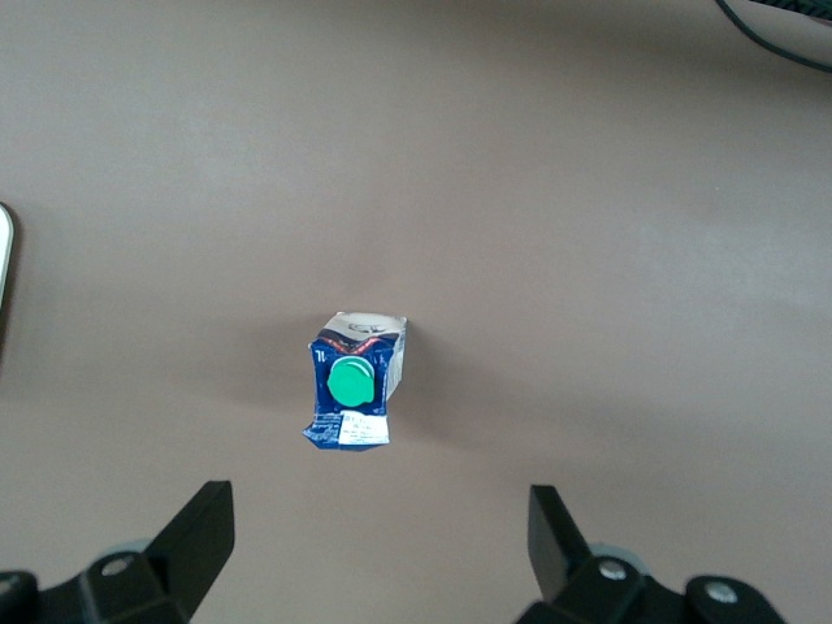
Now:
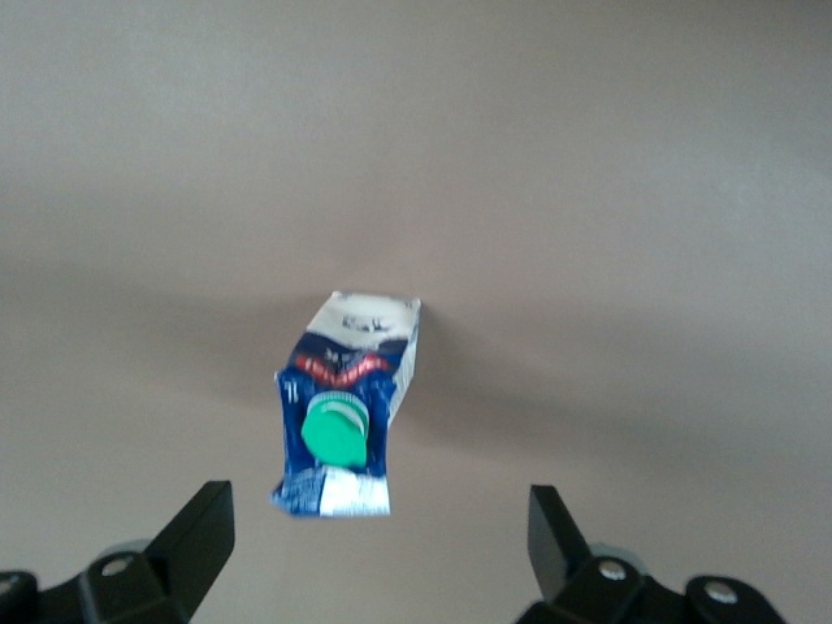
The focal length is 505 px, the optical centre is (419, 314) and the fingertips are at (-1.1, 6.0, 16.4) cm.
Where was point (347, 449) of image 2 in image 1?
[360, 392]
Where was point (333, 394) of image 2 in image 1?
[350, 357]
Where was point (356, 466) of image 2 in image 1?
[366, 404]
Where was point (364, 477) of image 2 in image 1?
[371, 417]
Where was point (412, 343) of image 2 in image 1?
[401, 347]
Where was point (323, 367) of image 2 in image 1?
[339, 345]
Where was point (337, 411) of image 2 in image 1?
[354, 365]
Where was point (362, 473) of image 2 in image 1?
[369, 414]
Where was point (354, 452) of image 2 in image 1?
[365, 395]
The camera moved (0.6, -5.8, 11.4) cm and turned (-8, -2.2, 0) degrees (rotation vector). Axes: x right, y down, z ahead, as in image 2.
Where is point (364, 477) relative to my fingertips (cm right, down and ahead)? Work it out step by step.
Match in image 1: (371, 417)
Lens distortion: small
Corrected for the turn = (371, 417) rotated by (8, 2.2, 0) degrees = (391, 345)
Disparity in y = 345 - 477 = -132 px
Pixels from centre = 345 - 314 = 31 px
Depth = (focal length * move down - pixels from centre * move ahead) / disparity = (505 * (-5.8) - 31 * 11.4) / (-132) = (-2929 - 353.4) / (-132) = -3282.4 / (-132) = 24.9 cm
Right of the camera = (x - centre x) * depth / focal length = (364 - 419) * 24.9 / 505 = -2.7 cm
Down from the camera = (y - centre y) * depth / focal length = (477 - 314) * 24.9 / 505 = 8.0 cm
Offset = (right, down, depth) - fingertips = (-2.7, 8.0, 24.9) - (-1.1, 6.0, 16.4) = (-1.6, 2.0, 8.5) cm
If I closed now, would that point be between the fingertips? no
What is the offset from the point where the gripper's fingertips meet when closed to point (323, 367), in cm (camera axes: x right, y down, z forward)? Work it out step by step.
Match in image 1: (339, 345)
Lens distortion: small
Corrected for the turn = (339, 345) rotated by (8, 2.2, 0) degrees = (359, 274)
Disparity in y = 274 - 367 = -93 px
Pixels from centre = 274 - 314 = -40 px
Depth = (focal length * move down - pixels from centre * move ahead) / disparity = (505 * (-5.8) - (-40) * 11.4) / (-93) = (-2929 - (-456)) / (-93) = -2473 / (-93) = 26.6 cm
Right of the camera = (x - centre x) * depth / focal length = (323 - 419) * 26.6 / 505 = -5.1 cm
Down from the camera = (y - centre y) * depth / focal length = (367 - 314) * 26.6 / 505 = 2.8 cm
Offset = (right, down, depth) - fingertips = (-5.1, 2.8, 26.6) - (-1.1, 6.0, 16.4) = (-4.0, -3.2, 10.2) cm
If I closed now, would that point be between the fingertips? no
